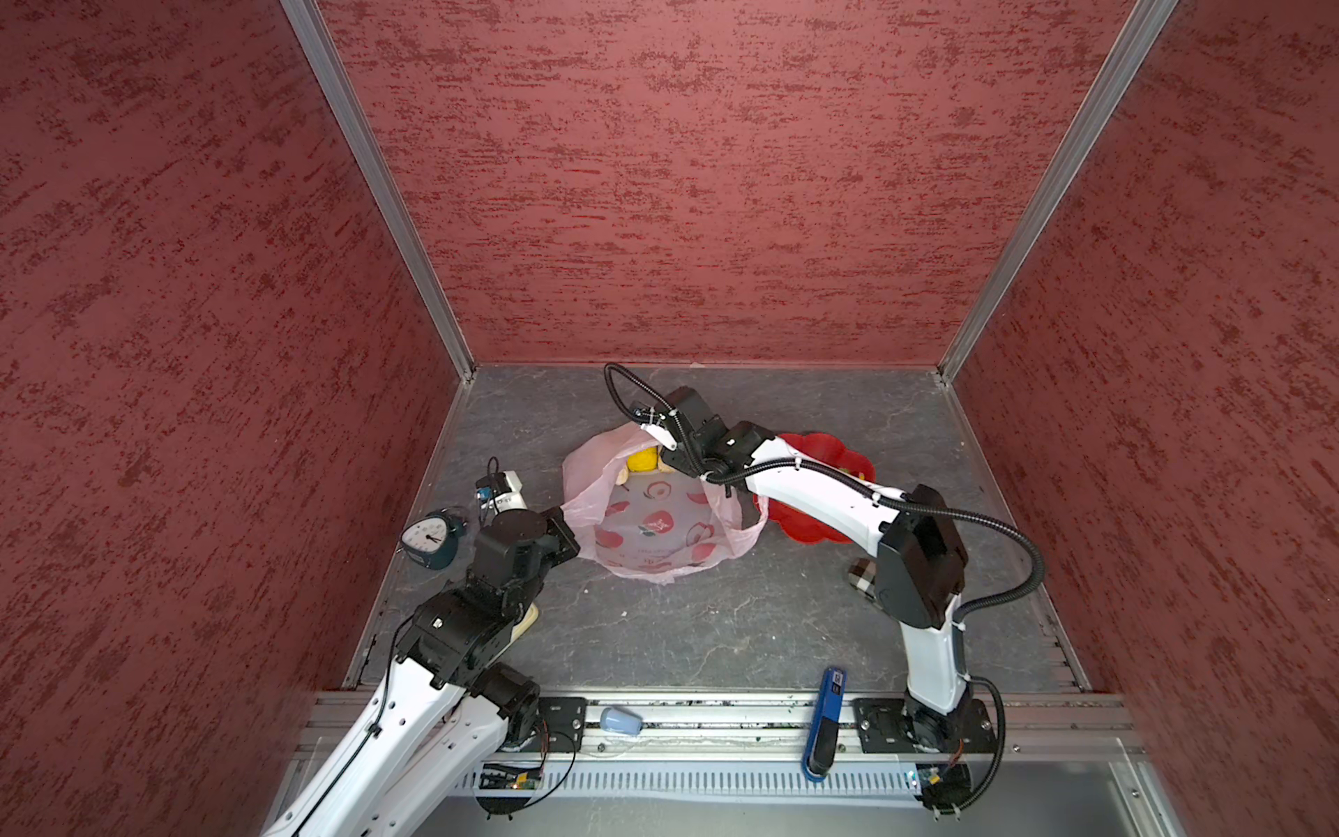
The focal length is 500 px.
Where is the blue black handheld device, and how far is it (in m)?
(835, 679), 0.767 m
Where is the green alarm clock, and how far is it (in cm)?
(426, 538), 89.7 cm
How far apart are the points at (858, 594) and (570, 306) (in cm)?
82.7
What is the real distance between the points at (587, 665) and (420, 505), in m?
0.51
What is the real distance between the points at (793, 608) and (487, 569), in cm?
55.6
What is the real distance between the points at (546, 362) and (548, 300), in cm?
19.9
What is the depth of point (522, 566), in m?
0.54
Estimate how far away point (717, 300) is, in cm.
111.5
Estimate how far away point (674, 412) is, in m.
0.66
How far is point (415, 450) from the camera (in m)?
1.05
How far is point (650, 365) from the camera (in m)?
1.27
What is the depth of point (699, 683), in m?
0.79
